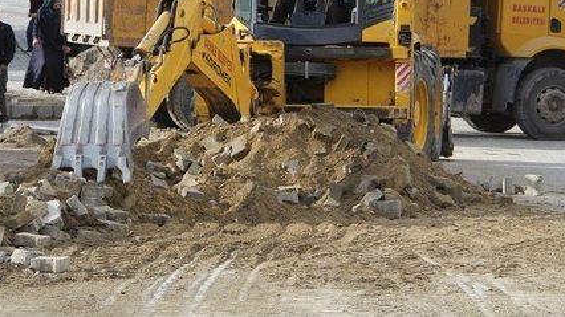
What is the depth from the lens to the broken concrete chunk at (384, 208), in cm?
1403.1
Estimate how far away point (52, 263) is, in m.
10.84
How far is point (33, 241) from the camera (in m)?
11.61
